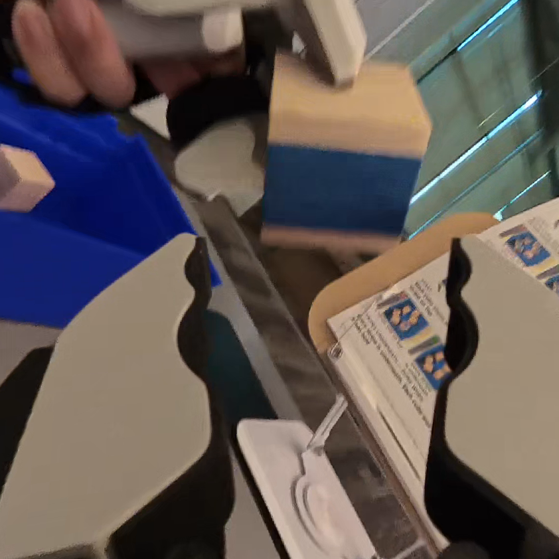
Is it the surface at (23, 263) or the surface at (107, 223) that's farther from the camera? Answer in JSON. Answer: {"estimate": "surface at (107, 223)"}
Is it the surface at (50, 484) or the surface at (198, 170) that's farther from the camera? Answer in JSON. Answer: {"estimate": "surface at (198, 170)"}
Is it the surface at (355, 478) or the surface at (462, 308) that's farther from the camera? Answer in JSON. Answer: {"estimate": "surface at (355, 478)"}
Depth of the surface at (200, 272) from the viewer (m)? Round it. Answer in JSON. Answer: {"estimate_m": 0.12}
